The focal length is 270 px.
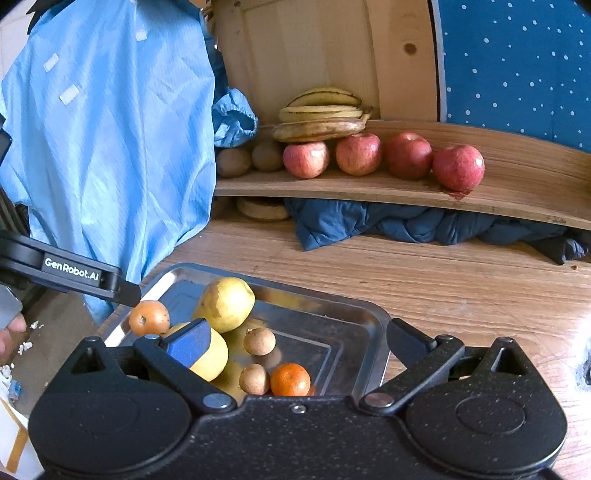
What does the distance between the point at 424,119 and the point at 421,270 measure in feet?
0.718

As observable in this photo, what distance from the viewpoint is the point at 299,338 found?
25.2cm

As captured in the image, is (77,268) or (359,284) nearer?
(77,268)

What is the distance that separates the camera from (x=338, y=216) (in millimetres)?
355

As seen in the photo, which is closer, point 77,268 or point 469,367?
point 469,367

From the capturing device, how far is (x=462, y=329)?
224mm

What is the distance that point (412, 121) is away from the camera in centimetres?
33.8

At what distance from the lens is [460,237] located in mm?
311

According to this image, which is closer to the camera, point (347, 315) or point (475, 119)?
point (347, 315)

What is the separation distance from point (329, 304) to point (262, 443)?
0.227 meters

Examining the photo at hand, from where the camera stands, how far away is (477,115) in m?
0.290

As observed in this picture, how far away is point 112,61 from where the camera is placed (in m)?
0.240

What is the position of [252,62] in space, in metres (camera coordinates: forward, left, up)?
(0.376, 0.075, 0.317)

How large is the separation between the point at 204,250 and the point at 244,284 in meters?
0.162

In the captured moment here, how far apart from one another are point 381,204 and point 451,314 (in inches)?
6.23

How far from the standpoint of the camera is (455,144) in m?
0.325

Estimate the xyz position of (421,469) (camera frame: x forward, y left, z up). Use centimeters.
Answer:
(3.4, -2.2, -3.8)
